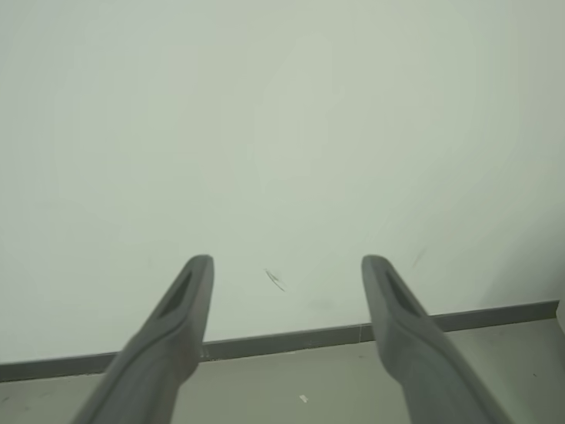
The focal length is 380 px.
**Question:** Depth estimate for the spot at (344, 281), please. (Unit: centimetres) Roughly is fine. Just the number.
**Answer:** 65

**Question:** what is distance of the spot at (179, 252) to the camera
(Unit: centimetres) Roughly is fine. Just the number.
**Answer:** 59

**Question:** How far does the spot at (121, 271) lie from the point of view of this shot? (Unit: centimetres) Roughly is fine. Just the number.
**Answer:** 60

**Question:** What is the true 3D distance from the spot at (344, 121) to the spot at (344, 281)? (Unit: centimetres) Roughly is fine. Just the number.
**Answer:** 28

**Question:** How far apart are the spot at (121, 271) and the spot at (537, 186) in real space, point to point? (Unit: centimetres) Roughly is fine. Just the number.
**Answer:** 68

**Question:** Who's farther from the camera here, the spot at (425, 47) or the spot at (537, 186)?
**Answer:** spot at (537, 186)

